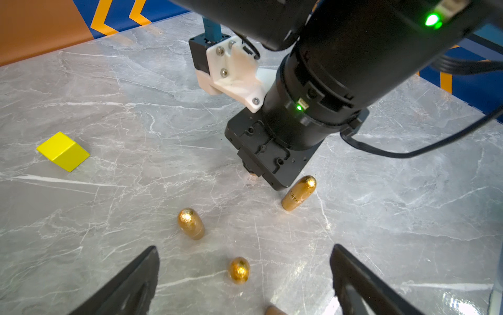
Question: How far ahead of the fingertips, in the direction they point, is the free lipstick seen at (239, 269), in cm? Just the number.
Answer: 1.9

